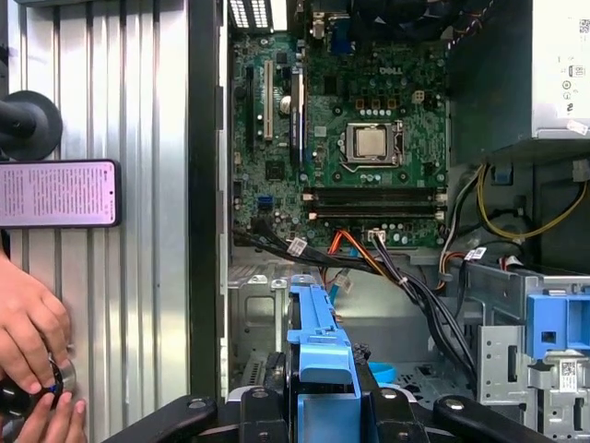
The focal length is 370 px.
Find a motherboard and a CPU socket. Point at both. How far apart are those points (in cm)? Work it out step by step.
Motherboard: at (338, 125), depth ~ 41.5 cm
CPU socket: at (373, 143), depth ~ 41.1 cm
Offset across the image ~ 4.5 cm
Depth offset = 41.5 - 41.1 = 0.4 cm
Total distance = sqrt(offset across the image**2 + depth offset**2) = sqrt(4.5**2 + 0.4**2) = 4.5 cm
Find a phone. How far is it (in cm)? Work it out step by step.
Pixel: (62, 193)
Edges: (59, 161), (60, 227)
Apparent size = sqrt((60 - 59)**2 + (227 - 161)**2) = 66 px
Physical size ~ 7.8 cm
Depth = focal length * physical size / apparent size = 370 * 7.8 / 66 = 43.7 cm
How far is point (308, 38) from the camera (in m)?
0.412
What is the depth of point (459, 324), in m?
0.373
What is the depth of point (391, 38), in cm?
36.2
